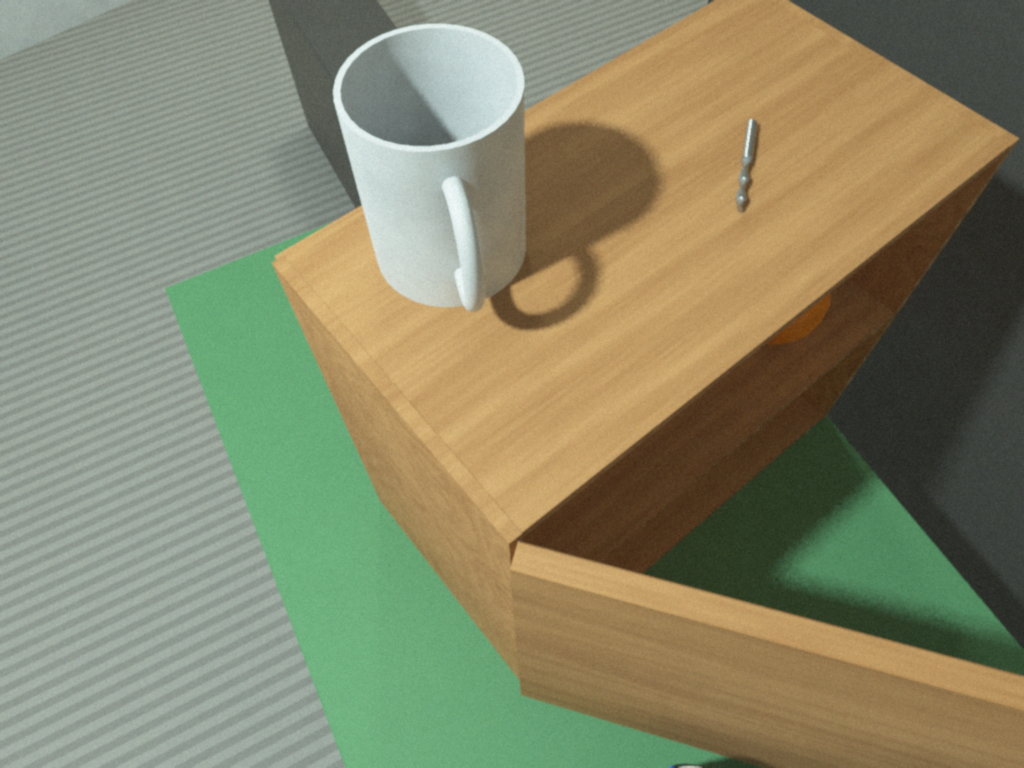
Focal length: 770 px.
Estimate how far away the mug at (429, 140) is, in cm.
37.8
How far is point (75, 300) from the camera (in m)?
1.822
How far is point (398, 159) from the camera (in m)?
0.334
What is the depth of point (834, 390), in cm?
74.7
